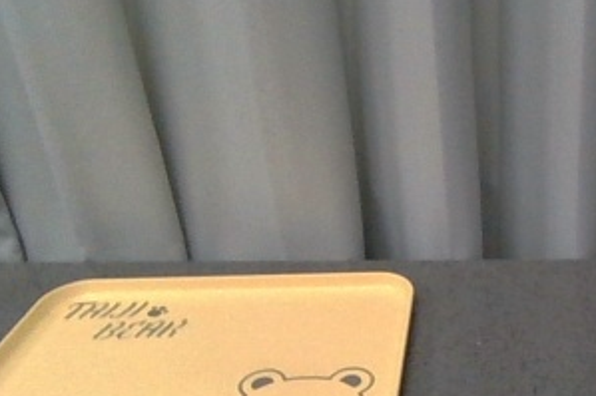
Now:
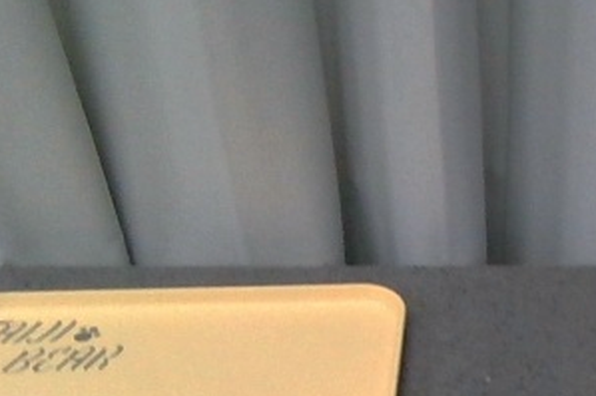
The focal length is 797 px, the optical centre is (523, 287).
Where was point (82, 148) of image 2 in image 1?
[154, 162]
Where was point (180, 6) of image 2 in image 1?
[237, 49]
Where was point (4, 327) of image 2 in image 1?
[91, 306]
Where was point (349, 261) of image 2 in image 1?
[368, 257]
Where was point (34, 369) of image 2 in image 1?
[118, 336]
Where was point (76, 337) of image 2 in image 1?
[149, 313]
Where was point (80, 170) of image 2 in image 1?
[151, 180]
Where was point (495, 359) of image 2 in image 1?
[486, 329]
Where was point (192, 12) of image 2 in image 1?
[246, 53]
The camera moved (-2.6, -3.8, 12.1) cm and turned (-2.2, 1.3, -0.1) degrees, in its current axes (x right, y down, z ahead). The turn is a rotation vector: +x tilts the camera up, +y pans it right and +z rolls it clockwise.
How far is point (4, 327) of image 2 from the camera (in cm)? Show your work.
In image 1: (91, 306)
Lens distortion: too large to triangulate
Depth by eye ~ 54.3 cm
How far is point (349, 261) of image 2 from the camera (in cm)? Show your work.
In image 1: (368, 257)
Lens distortion: small
With the camera's turn undone = (368, 257) rotated by (2.2, -1.3, 0.1) degrees = (349, 226)
Shift in y = 226 - 261 = -35 px
Pixels from centre = 226 - 287 = -61 px
Depth = (focal length * move down - pixels from centre * move ahead) / shift = (797 * (-3.8) - (-61) * 12.1) / (-35) = (-3028.6 - (-738.1)) / (-35) = -2290.5 / (-35) = 65.4 cm
